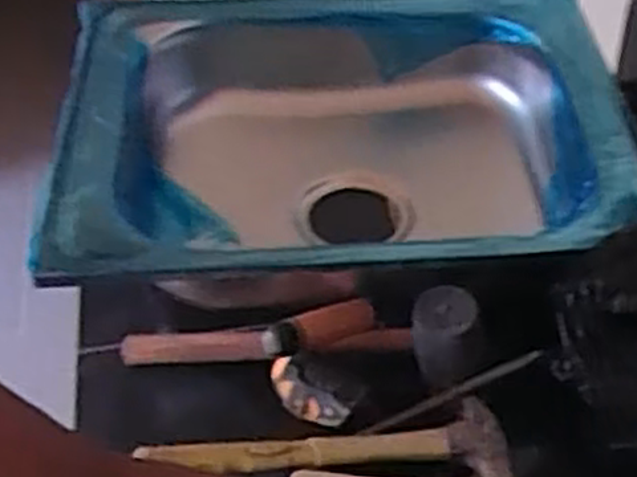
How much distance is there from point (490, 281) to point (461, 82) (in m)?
0.358

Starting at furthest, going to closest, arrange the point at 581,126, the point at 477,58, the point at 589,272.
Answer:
the point at 477,58, the point at 581,126, the point at 589,272

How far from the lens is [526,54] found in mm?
1056

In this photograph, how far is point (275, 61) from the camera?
109.5 cm

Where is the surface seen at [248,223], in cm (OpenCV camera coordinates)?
(-7.6, -1.7, 109.7)

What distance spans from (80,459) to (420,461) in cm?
38.8

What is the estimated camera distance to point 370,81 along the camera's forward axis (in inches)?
43.43

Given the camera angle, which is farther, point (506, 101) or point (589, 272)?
point (506, 101)

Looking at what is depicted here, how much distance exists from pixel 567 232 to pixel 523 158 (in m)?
0.247

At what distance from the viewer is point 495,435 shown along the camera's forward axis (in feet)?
2.427

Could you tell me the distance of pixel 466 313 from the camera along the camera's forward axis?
76.4cm

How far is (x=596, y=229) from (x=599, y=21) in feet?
1.552

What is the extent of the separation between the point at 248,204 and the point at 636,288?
501mm

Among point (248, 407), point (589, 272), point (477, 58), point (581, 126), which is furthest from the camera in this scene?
point (477, 58)

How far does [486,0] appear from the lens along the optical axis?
1.054 m

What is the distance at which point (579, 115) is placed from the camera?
97.7cm

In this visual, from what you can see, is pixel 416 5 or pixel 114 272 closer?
pixel 114 272

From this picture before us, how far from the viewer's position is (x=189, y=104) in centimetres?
106.7

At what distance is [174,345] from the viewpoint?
2.721ft

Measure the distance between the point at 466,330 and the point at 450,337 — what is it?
0.014m

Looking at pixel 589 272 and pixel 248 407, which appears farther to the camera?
pixel 248 407

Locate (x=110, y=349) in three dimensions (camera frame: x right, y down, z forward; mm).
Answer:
(-175, 94, 847)

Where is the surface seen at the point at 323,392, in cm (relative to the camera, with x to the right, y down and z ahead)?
(0.4, 11.8, 74.9)
